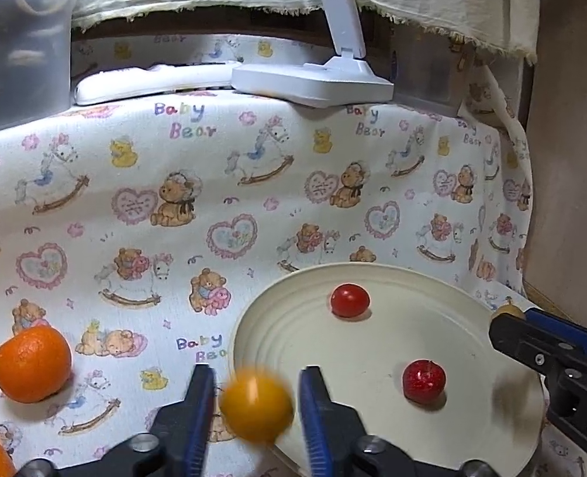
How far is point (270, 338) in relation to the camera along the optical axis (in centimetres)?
21.9

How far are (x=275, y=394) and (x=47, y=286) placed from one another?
0.593 ft

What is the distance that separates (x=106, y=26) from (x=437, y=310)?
365 mm

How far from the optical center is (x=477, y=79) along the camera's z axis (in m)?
0.341

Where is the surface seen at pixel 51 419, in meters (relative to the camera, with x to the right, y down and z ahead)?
(-0.133, 0.098, 0.147)

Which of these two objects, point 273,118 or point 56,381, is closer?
point 56,381

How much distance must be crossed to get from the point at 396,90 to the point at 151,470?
1.151ft

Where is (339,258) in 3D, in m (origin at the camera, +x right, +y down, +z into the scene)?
(0.039, 0.016, 0.298)

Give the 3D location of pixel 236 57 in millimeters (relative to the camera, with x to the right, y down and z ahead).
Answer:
(-48, -169, 300)

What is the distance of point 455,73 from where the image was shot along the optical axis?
11.40 inches

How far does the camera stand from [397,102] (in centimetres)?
31.3

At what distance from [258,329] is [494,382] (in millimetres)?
164

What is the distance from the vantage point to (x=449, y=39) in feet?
0.870

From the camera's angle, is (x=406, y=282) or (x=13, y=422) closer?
(x=13, y=422)

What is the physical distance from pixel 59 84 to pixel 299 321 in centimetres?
22.9

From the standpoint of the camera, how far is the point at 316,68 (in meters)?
0.260

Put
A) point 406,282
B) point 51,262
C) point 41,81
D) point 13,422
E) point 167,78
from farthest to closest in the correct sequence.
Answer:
point 406,282 > point 167,78 > point 51,262 > point 41,81 > point 13,422

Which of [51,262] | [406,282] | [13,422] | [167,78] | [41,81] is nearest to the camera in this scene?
[13,422]

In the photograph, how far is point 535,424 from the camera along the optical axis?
0.481 feet

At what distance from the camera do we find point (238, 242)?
9.92 inches

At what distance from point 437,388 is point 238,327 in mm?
119

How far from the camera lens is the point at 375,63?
31.8 centimetres

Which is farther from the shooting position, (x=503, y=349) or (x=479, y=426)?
(x=479, y=426)
